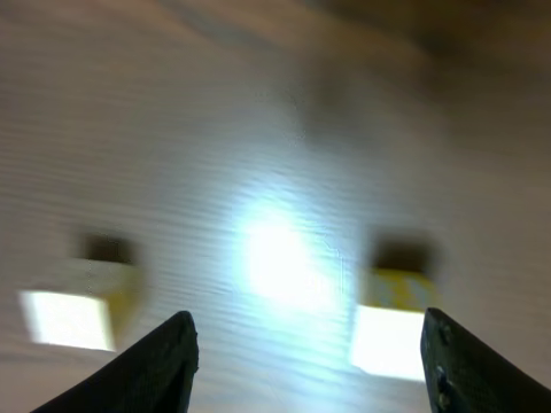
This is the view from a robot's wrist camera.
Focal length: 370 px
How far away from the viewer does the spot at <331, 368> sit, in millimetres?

I'd estimate 193mm.

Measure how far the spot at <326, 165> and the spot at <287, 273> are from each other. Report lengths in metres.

It comes to 0.056m.

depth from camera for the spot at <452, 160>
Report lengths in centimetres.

Roughly 14.5cm.

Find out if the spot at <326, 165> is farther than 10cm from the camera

yep

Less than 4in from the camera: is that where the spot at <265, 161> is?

nope

